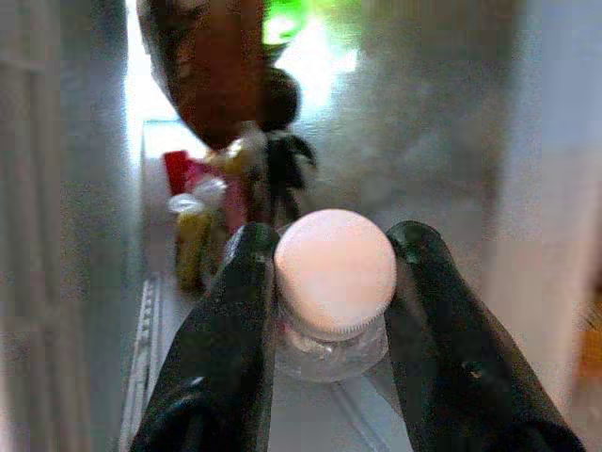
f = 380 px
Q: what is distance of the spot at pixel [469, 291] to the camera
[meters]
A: 0.071
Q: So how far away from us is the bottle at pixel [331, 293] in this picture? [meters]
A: 0.079
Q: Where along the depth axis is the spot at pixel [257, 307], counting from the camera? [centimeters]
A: 6.6
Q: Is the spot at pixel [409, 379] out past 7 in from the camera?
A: No
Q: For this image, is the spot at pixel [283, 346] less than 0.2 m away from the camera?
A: Yes
